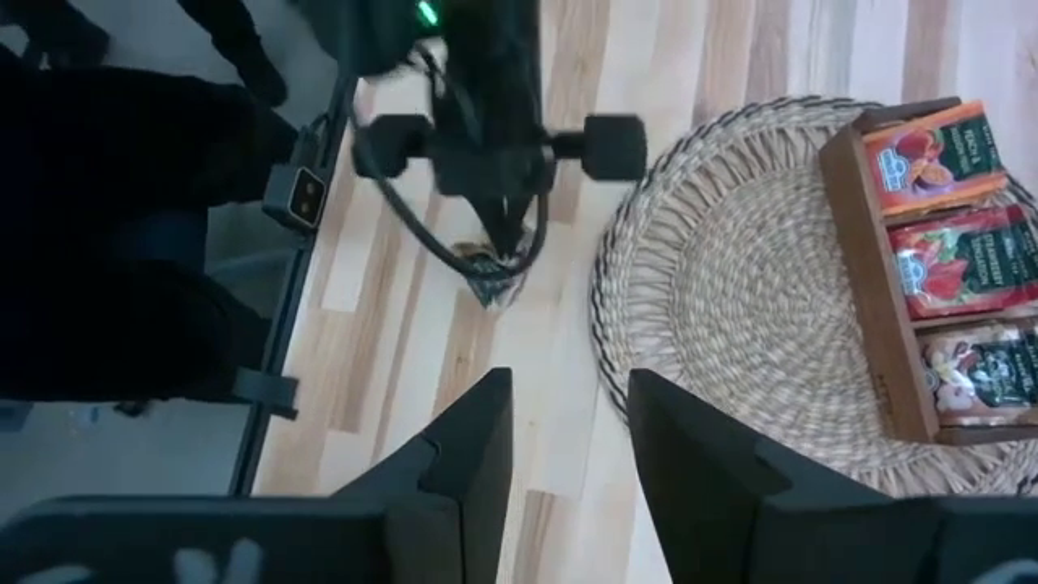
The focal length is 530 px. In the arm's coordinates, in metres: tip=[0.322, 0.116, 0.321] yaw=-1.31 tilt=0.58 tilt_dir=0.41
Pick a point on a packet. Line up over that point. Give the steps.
Packet: at (964, 253)
Going straight down, the gripper lands at: (573, 401)
Offset right in the image ≈ 0.274 m
Offset up in the image ≈ 0.100 m
Image right, in the arm's axes = (cos(yaw), sin(yaw)) = (cos(-1.31), sin(-1.31)) = (0.258, -0.966)
Image up, in the arm's axes = (-sin(yaw), cos(yaw)) = (0.966, 0.258)
Move = offset right × image right + offset up × image up = 0.274 × (0.258, -0.966) + 0.100 × (0.966, 0.258) = (0.167, -0.239) m
New position = tip + move = (0.322, 0.116) + (0.167, -0.239) = (0.489, -0.123) m
Distance to move = √(0.167² + (-0.239)²) = 0.292 m
Lined up to begin with (within 0.02 m)? 0.292 ≥ 0.02, so no
